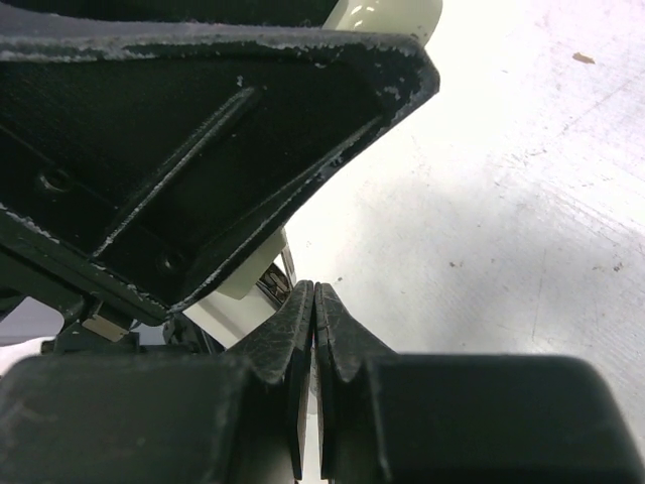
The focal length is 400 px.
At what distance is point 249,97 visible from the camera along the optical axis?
77mm

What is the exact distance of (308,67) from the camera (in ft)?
0.244

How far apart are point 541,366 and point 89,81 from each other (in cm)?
8.5

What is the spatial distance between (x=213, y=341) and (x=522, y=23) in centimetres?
41.3

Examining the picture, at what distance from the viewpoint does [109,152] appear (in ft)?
0.273

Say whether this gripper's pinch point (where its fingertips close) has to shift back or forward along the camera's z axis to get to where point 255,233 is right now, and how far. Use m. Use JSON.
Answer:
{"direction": "back", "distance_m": 0.059}

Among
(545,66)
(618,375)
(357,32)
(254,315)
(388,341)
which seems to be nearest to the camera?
(357,32)

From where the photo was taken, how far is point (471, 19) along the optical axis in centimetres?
26.6

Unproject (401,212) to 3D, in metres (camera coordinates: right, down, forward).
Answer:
(0.058, -0.020, 0.283)

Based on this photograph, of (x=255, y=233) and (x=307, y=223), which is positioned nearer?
(x=255, y=233)

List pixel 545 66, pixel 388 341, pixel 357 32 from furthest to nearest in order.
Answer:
pixel 388 341, pixel 545 66, pixel 357 32

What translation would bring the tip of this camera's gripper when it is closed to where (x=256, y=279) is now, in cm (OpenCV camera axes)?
(-1.6, -0.7, -2.9)

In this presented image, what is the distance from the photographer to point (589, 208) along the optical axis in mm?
196

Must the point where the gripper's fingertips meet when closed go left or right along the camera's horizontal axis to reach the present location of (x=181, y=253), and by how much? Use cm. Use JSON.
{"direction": "left", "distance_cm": 3.2}

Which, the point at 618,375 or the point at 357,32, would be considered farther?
the point at 618,375

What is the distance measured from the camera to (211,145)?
82 mm

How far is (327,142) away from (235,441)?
2.47 inches

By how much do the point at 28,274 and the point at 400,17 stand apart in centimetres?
9.8

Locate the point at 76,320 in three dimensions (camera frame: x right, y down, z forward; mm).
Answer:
(-58, 19, 94)

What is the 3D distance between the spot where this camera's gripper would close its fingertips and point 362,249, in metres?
0.160

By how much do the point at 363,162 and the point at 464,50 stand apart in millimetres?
105

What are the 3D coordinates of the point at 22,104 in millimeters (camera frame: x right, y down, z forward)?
(-58, -26, 76)

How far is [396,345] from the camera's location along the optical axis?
26.7 centimetres

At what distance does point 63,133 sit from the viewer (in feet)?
0.263

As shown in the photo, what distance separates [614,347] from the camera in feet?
0.588

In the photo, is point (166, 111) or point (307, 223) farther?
point (307, 223)

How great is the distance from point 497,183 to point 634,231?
73mm
